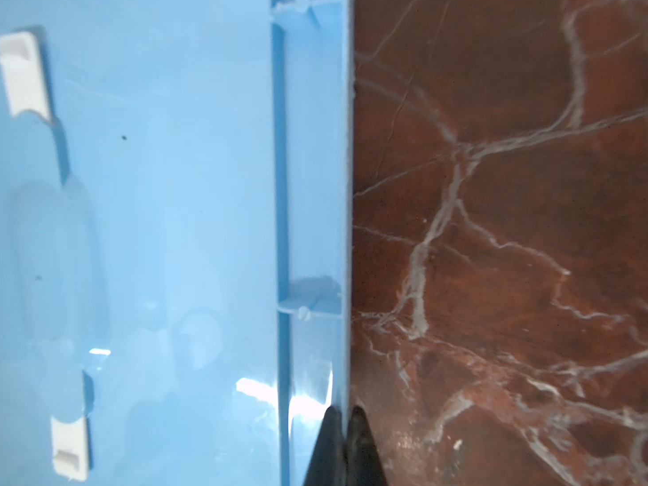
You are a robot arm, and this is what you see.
Query: Tell me how far into the scene the point at (224, 219) sits, measured from the camera.
Options: 69 mm | 132 mm | 36 mm
Result: 132 mm
Query: Between the point at (461, 109) and the point at (109, 366), which is further from where the shot was taken?
Options: the point at (109, 366) | the point at (461, 109)
Result: the point at (109, 366)
Query: Give the depth of the point at (281, 32) relative to the camera.
Options: 23 mm | 69 mm | 120 mm | 40 mm
Result: 120 mm
Query: What's the distance between the point at (210, 62) and the point at (470, 325)?
Options: 224 mm | 154 mm
Result: 154 mm
Query: For this image, is the point at (210, 62) less than 90 mm away from the camera?
Options: Yes | No
Result: No
Query: Any idea how far the point at (109, 366) is from the point at (461, 109)?
Options: 200 mm | 108 mm
Result: 200 mm
Query: how far away is the point at (617, 417) from the camera in this shot
Options: 86 mm | 132 mm
Result: 132 mm
Query: what's the real distance the point at (224, 219) to the point at (281, 32)
Options: 154 mm | 74 mm | 17 mm | 36 mm
Result: 74 mm
